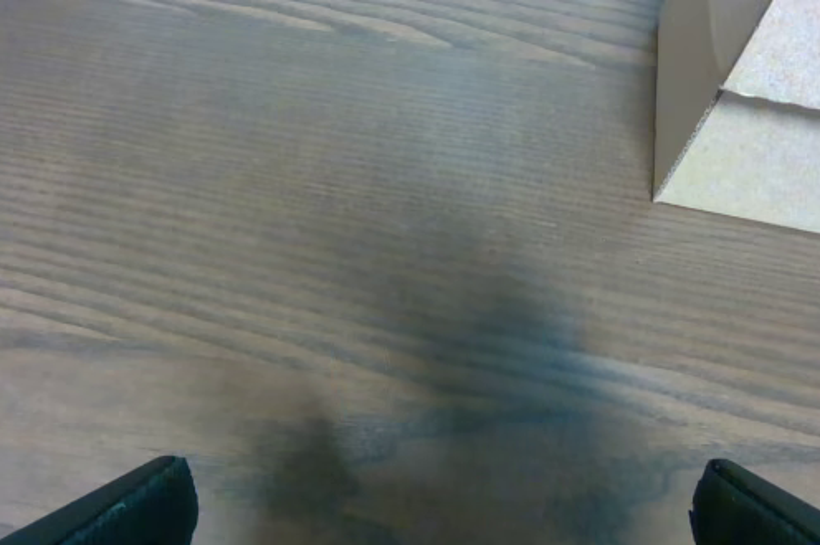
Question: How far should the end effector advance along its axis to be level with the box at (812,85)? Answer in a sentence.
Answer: Along where the gripper points, the separation between its tips and the box at (812,85) is 0.109 metres.

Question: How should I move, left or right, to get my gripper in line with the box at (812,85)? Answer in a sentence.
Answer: To center on the box at (812,85), the arm must translate right.

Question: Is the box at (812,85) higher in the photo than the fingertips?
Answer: Yes.

